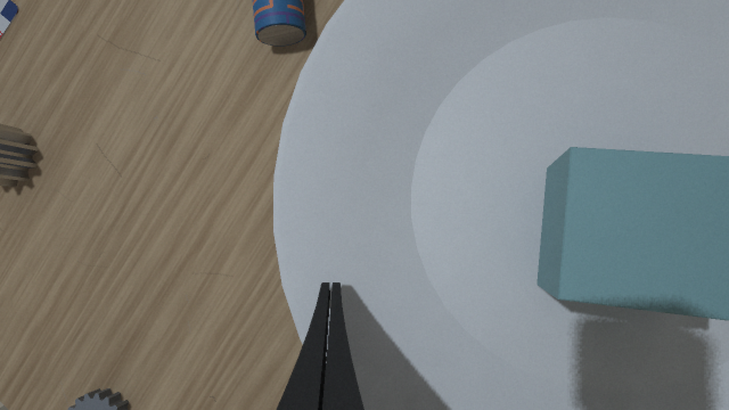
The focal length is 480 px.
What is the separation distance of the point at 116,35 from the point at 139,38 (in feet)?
0.042

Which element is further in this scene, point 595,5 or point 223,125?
point 223,125

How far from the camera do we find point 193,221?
21.4cm

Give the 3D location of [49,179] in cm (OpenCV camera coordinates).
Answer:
(-15.2, -1.2, 23.2)

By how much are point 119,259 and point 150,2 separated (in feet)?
0.398

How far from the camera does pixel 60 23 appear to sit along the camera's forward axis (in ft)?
0.776

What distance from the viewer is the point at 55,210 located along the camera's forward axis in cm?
23.0

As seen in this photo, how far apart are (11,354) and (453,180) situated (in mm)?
224

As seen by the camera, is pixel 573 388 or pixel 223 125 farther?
pixel 223 125

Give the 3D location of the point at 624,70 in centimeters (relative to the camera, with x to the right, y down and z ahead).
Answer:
(9.6, -5.0, 17.6)

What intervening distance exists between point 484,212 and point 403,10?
0.083m

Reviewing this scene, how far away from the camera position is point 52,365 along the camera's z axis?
0.736ft

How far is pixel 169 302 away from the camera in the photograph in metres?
0.214

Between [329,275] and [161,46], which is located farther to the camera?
[161,46]

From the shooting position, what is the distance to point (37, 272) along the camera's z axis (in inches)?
9.04

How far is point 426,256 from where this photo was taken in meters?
0.187

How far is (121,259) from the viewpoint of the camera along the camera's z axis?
0.220m
